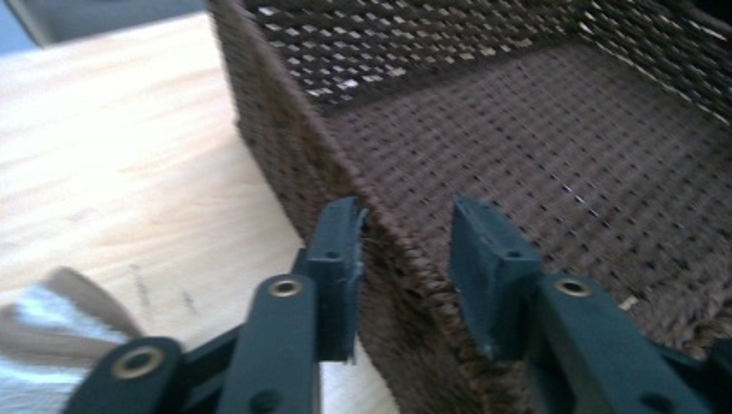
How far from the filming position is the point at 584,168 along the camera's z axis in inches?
11.02

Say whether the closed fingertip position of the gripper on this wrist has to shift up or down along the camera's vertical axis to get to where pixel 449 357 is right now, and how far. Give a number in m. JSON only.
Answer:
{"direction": "down", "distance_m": 0.030}

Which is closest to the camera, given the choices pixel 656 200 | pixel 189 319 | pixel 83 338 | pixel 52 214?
pixel 83 338

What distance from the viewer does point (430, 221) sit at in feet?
0.780

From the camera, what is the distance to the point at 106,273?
0.714 feet

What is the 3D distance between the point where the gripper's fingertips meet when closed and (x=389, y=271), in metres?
0.012

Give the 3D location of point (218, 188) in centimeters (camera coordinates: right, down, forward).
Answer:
(-10.3, -1.3, 25.9)

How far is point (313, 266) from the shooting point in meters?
0.074

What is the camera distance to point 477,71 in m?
0.330

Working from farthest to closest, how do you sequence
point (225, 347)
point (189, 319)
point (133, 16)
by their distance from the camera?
point (133, 16) > point (189, 319) > point (225, 347)

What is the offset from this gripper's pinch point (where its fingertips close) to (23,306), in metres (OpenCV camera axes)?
(-0.122, 0.025, 0.008)

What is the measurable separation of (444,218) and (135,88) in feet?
0.909

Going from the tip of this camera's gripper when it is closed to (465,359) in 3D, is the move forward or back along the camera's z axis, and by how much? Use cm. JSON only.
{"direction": "back", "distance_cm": 2.8}

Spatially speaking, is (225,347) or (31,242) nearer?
(225,347)

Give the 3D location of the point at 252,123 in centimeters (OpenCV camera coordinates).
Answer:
(-6.9, -5.1, 22.9)

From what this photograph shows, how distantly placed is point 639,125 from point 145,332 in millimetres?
399

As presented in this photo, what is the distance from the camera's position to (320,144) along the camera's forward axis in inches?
5.09

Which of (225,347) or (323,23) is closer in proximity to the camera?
(225,347)

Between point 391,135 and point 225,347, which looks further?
point 391,135

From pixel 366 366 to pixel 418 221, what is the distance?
0.091m

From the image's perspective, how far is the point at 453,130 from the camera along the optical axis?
285mm

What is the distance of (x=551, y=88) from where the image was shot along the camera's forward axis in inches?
12.95

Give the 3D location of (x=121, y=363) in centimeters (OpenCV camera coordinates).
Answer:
(-3.7, 2.4, 5.7)

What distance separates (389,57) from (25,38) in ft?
4.558

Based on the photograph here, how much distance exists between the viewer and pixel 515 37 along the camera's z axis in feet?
1.162

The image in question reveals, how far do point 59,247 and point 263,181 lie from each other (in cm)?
12.7
